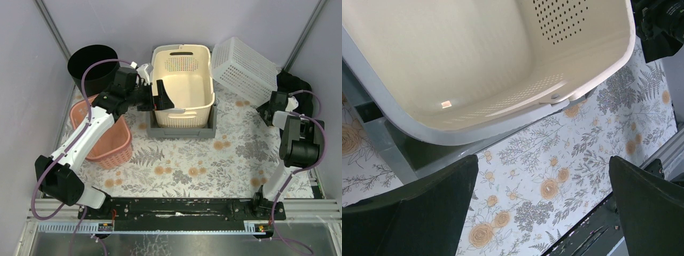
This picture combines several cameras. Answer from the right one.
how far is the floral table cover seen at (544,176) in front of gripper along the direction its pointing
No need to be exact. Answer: ~5 inches
